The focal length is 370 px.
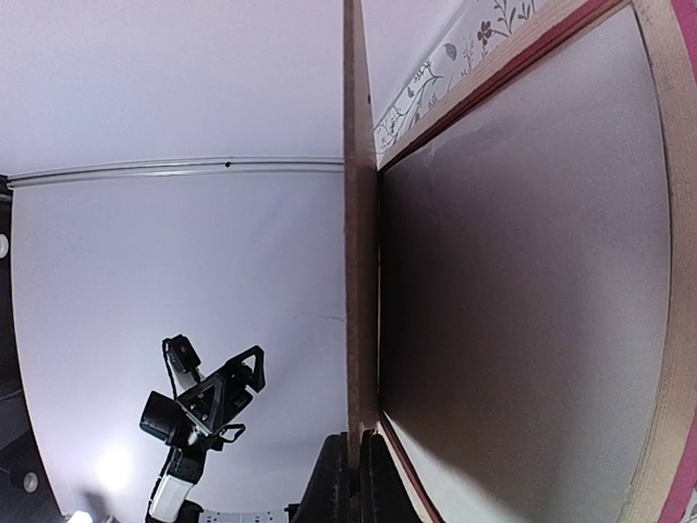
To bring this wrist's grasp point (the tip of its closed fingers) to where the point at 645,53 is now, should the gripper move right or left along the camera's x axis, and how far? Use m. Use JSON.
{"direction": "right", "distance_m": 0.097}

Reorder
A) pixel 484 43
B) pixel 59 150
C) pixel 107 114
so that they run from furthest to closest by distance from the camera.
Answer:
pixel 59 150
pixel 107 114
pixel 484 43

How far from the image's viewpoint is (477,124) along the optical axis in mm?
208

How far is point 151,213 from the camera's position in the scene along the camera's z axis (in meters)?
0.793

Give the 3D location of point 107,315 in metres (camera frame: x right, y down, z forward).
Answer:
(-0.601, 0.138, 0.775)

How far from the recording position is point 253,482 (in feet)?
2.734

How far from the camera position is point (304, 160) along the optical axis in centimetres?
82.1

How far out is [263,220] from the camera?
835 mm

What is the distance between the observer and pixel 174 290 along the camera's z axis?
80.4 cm

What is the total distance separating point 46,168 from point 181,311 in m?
0.513

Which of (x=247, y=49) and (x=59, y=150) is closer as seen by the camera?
(x=247, y=49)

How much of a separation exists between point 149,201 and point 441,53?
2.496 feet

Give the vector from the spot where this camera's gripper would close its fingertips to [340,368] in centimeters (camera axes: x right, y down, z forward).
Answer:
(-2.6, 20.8, 76.9)

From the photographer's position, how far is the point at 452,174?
0.249m

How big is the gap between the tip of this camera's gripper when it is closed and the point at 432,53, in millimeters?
315

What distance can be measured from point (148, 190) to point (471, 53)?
0.803 meters

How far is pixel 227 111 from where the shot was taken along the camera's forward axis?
521 millimetres

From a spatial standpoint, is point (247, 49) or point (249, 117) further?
point (249, 117)

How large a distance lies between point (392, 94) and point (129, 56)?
320 millimetres

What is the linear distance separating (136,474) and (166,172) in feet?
2.659

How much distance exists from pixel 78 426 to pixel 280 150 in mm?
910

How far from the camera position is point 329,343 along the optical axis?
33.84 inches

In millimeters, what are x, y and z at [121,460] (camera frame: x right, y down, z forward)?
(-627, 548, 779)

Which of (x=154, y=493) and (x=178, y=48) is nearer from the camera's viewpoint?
(x=178, y=48)

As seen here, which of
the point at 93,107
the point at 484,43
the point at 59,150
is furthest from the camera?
the point at 59,150

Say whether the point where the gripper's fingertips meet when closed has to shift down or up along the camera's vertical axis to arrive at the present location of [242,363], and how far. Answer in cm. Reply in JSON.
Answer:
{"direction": "down", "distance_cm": 10.1}

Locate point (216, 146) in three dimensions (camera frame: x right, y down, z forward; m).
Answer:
(-0.273, -0.229, 0.698)
